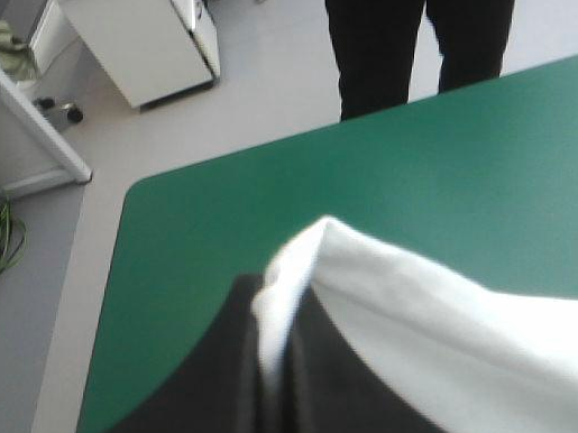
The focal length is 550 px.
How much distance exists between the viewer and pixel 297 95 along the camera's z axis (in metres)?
2.17

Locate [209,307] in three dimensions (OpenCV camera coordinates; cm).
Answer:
(-8.8, 10.0, 61.8)

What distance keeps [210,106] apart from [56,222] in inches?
30.59

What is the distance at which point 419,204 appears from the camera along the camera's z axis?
60.9cm

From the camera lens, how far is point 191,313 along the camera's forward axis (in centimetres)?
62.2

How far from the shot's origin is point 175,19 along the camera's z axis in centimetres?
209.0

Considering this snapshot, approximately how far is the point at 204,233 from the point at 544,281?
376 mm

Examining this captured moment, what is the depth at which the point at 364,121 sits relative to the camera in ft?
2.33

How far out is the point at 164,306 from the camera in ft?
2.10

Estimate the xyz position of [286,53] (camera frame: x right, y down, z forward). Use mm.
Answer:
(-9, -712, 2369)

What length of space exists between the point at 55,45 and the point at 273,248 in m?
3.04

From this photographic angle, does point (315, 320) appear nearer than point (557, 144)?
Yes

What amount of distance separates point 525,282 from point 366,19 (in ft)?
2.08

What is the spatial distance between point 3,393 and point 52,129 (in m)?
0.93

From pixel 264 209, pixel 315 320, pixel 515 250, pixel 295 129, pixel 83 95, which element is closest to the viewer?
pixel 315 320

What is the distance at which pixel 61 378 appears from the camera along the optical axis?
172.8 centimetres

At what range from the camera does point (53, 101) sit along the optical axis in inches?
103.88

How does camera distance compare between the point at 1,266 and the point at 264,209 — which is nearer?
the point at 264,209

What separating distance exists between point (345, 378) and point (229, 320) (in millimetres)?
24

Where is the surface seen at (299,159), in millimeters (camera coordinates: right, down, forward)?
(13, -73, 711)

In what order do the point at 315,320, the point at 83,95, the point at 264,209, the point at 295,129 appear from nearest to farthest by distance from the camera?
the point at 315,320, the point at 264,209, the point at 295,129, the point at 83,95

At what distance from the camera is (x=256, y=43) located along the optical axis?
2.49 metres

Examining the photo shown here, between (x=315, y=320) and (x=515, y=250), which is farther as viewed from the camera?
(x=515, y=250)
